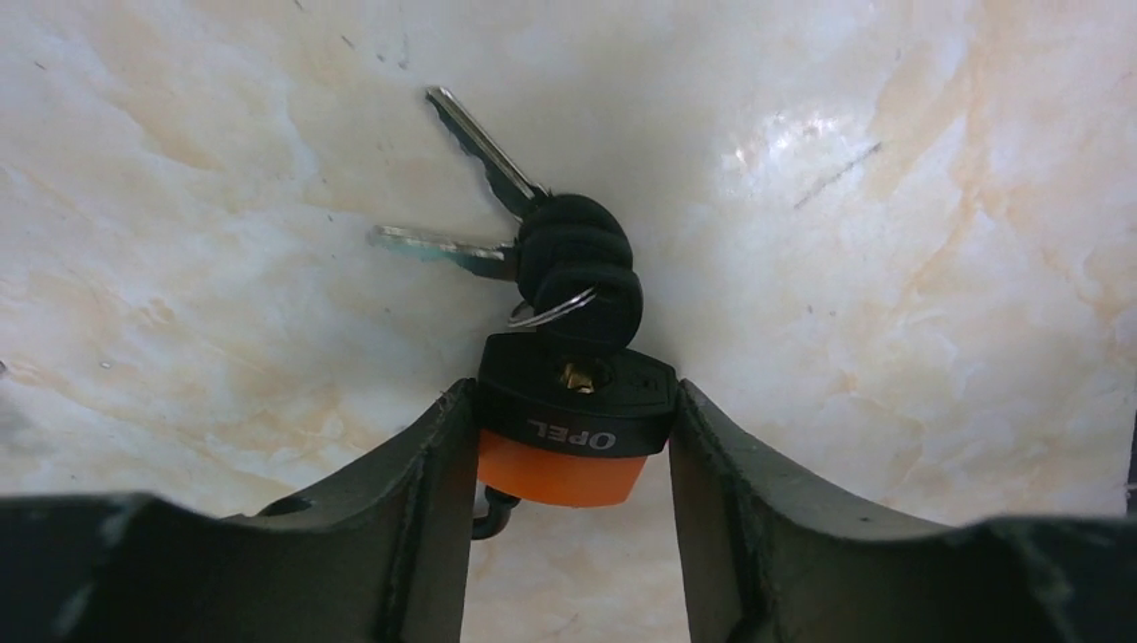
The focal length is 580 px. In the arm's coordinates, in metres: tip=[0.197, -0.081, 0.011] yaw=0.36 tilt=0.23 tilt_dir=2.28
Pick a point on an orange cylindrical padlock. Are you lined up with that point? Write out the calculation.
Orange cylindrical padlock: at (574, 414)
Going straight down, the gripper lands at: (577, 396)
Gap right in the image ≈ 0.001 m
Gap up in the image ≈ 0.016 m, ignoring height (the point only appears below the landing spot because of the viewpoint)
Image right, in the arm's axes = (cos(yaw), sin(yaw)) = (cos(0.36), sin(0.36)) = (0.936, 0.352)
Image up, in the arm's axes = (-sin(yaw), cos(yaw)) = (-0.352, 0.936)
Move = gap right × image right + gap up × image up = 0.001 × (0.936, 0.352) + 0.016 × (-0.352, 0.936) = (-0.005, 0.015) m
Goal = tip + move = (0.197, -0.081) + (-0.005, 0.015) = (0.192, -0.066) m
Length of the move = √((-0.005)² + 0.015²) = 0.016 m
Lined up (within 0.02 m)? 0.016 < 0.02, so yes
